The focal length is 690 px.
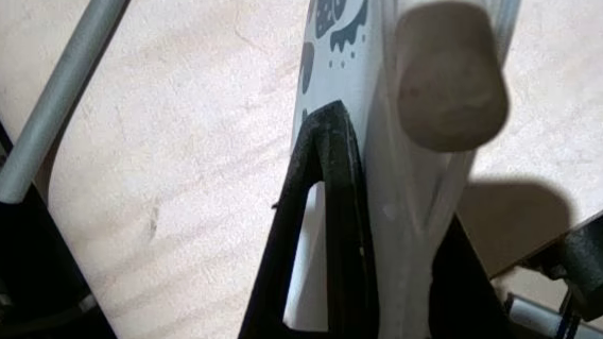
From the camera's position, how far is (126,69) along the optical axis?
23.1 cm

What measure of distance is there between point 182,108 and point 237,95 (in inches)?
0.76

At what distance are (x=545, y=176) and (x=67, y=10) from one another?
16.8 centimetres

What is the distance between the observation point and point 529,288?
92.2 centimetres

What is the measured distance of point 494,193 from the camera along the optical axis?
21.2 cm

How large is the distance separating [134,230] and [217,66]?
2.40 inches

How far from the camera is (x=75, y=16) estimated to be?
0.772ft

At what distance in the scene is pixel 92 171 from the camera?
0.764 feet

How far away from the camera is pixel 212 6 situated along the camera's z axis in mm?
227

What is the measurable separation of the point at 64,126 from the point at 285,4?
3.40 inches

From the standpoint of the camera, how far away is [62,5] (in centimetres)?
23.6

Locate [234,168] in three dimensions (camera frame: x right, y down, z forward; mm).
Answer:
(-22, -1, 225)

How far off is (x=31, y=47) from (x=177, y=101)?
5.8 cm

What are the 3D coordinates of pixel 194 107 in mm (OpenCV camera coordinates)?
(-36, -21, 227)

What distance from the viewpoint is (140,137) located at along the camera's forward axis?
0.755 ft

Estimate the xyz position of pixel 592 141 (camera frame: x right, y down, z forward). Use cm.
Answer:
(8.8, -0.9, 20.8)

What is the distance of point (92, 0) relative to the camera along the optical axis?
0.747ft
